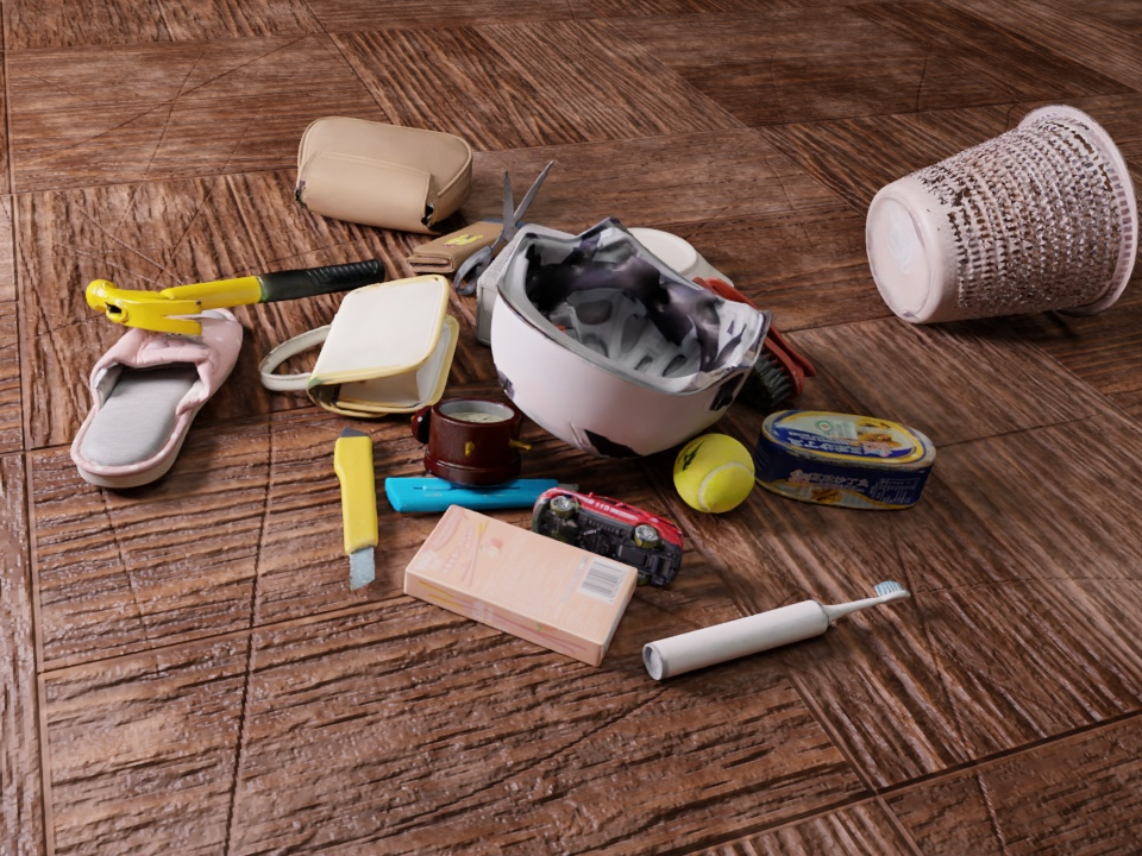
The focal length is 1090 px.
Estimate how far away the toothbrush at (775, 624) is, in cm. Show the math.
Opposite edges: (643, 664), (909, 592)
Physical span across the line of sight: about 20.1 cm
Span in pixels = sqrt((909 - 643)^2 + (664 - 592)^2) = 276 px
Depth = focal length * physical span / span in pixels = 1090 * 20.1 / 276 = 79.4 cm
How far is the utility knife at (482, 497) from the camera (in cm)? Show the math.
Opposite edges: (385, 486), (559, 486)
Physical span across the line of sight: about 14.4 cm
Span in pixels = 559 - 385 = 174 px
Depth = focal length * physical span / span in pixels = 1090 * 14.4 / 174 = 90.2 cm
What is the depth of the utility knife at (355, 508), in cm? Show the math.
Opposite edges: (349, 428), (362, 588)
Physical span across the line of sight: about 13.0 cm
Span in pixels = sqrt((362 - 349)^2 + (588 - 428)^2) = 161 px
Depth = focal length * physical span / span in pixels = 1090 * 13.0 / 161 = 88.0 cm
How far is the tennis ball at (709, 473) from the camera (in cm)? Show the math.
Opposite edges: (673, 473), (754, 473)
Physical span across the line of sight: about 6.7 cm
Span in pixels = 754 - 673 = 81 px
Depth = focal length * physical span / span in pixels = 1090 * 6.7 / 81 = 90.2 cm
